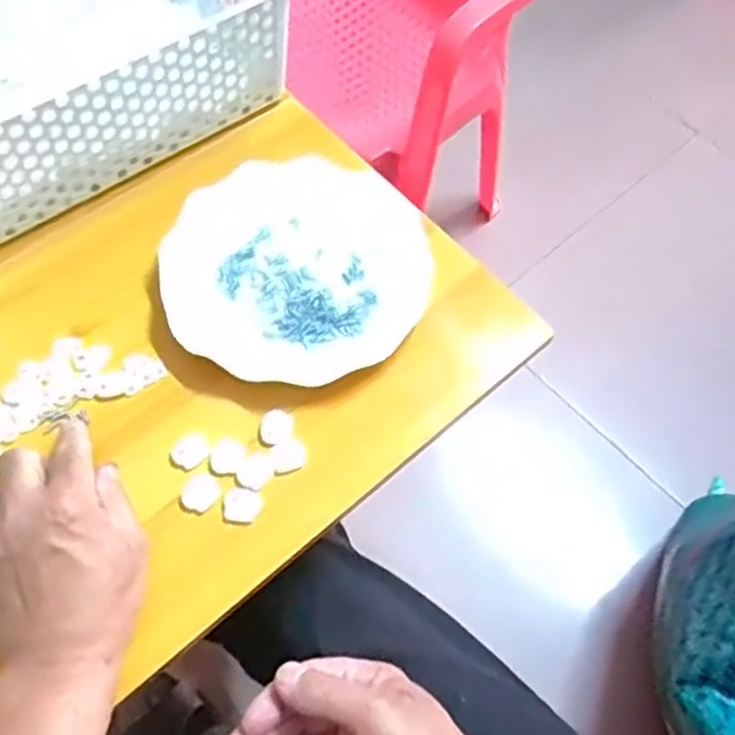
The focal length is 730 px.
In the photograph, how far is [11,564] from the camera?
1.235 feet

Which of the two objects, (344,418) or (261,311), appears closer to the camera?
(261,311)

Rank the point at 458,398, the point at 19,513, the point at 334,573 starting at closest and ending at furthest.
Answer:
the point at 19,513
the point at 334,573
the point at 458,398

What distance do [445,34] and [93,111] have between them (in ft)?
1.166

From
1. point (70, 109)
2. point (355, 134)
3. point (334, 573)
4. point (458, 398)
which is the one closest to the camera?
point (70, 109)

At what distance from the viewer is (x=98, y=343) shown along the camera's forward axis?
1.626 feet

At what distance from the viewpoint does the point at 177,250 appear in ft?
1.684

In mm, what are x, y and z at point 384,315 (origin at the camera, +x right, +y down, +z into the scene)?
(12, -36, 502)

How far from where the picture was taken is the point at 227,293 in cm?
51.6

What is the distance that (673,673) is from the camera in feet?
2.381

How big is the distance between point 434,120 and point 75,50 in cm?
34.0

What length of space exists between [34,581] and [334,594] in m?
0.208

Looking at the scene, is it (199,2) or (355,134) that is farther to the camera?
(355,134)

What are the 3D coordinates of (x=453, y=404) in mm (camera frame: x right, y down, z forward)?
(69, 29, 585)

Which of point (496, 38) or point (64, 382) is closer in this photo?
point (64, 382)

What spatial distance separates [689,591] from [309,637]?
452 millimetres

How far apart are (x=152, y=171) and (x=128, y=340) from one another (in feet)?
0.500

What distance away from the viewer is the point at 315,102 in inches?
35.64

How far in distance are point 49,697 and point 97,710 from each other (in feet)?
0.079

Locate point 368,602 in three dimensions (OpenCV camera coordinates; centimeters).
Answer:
(0.1, 16.7, 51.9)

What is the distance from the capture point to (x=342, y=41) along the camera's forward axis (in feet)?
3.160

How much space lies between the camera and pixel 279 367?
48.8 cm

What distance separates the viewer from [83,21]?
1.960ft
